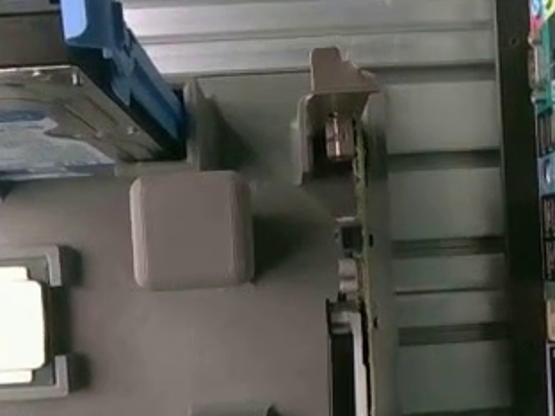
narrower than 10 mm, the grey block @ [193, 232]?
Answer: no
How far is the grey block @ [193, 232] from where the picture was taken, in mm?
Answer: 173 mm
